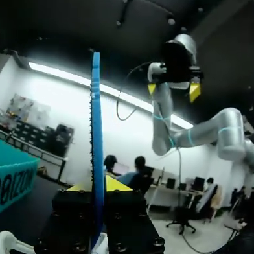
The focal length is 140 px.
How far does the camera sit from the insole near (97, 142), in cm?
Roughly 8.2 centimeters from the viewpoint.

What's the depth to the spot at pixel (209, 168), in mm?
Roughly 4173 millimeters.

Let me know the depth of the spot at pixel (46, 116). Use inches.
The depth is 105.9 inches.

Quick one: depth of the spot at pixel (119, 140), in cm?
Somewhere near 330.8 centimeters.

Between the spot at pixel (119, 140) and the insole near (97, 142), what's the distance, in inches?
Estimated: 127.8 inches.

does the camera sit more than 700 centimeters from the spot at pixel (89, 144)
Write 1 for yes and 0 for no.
0

